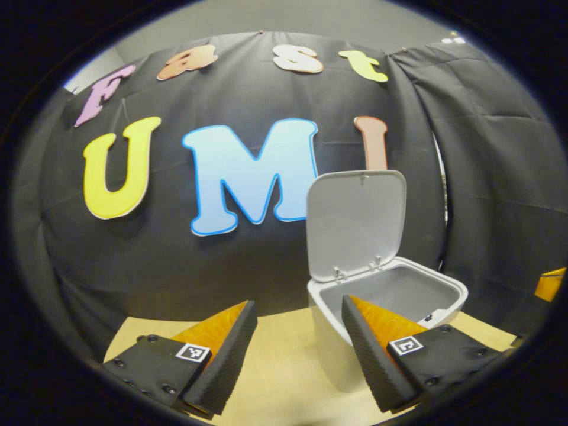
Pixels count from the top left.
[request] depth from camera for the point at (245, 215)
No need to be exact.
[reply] 21 inches
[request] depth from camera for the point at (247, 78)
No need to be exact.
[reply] 20 inches
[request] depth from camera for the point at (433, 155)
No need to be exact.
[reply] 27 inches
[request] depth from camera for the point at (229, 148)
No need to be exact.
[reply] 20 inches
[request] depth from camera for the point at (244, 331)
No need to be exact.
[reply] 4 inches
